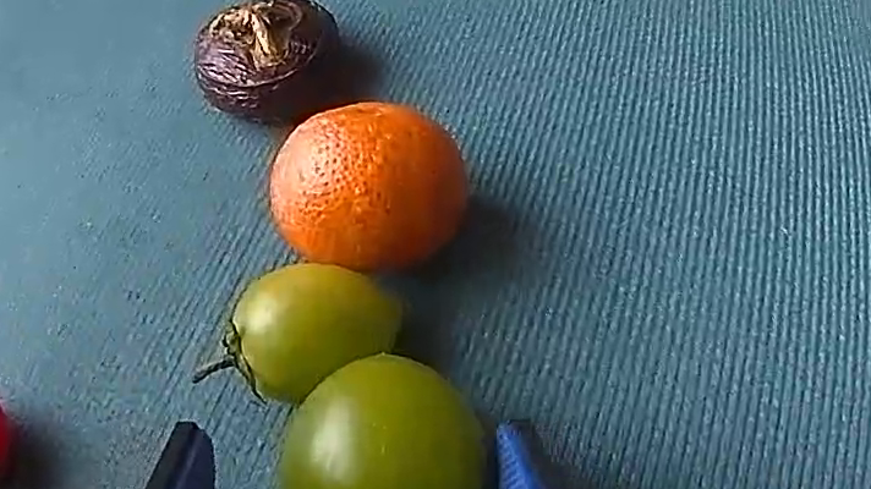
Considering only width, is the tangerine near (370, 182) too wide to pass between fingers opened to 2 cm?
yep
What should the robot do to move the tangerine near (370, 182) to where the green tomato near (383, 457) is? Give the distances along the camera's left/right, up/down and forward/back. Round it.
right: 0 cm / down: 4 cm / back: 3 cm
